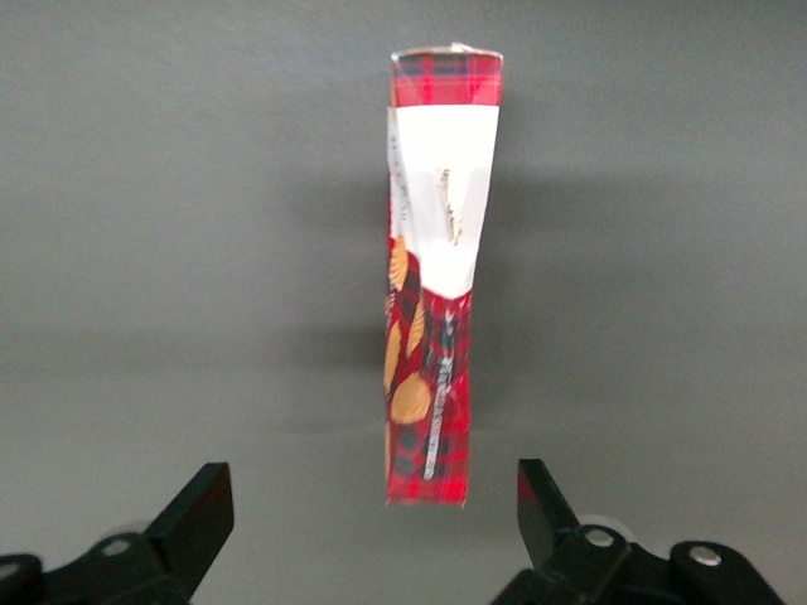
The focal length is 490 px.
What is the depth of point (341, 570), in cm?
39.8
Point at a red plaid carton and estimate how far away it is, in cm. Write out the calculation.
Pixel: (431, 271)
Opposite edges: (417, 502), (448, 47)
Span in pixels = sqrt((448 - 417)^2 + (502 - 47)^2) = 456 px
True span ≈ 20.9 cm
Distance from the camera = focal length * true span / span in pixels = 490 * 20.9 / 456 = 22.5 cm
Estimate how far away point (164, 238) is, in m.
0.301
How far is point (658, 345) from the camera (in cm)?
33.1
